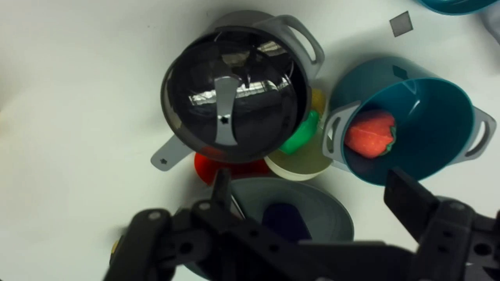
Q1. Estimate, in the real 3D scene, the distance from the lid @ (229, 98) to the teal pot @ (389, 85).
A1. 13.0 centimetres

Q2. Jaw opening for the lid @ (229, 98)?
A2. 10.8 centimetres

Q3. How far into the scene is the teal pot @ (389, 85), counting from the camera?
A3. 23.3 centimetres

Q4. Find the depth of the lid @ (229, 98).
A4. 21.8 centimetres

